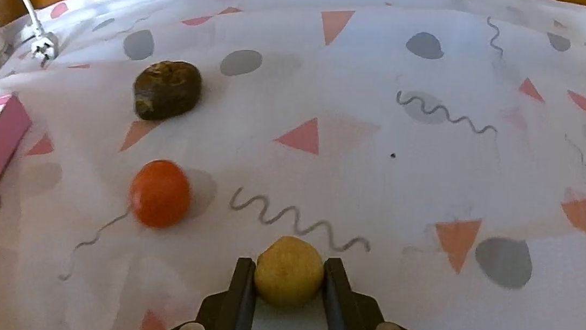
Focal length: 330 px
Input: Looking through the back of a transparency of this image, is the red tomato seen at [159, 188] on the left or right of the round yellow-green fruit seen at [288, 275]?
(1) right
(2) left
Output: 1
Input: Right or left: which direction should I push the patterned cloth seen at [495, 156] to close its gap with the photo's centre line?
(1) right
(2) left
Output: 2
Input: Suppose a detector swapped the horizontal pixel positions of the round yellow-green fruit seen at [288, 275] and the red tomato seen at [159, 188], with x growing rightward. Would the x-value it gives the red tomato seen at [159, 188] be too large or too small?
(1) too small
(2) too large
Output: 2
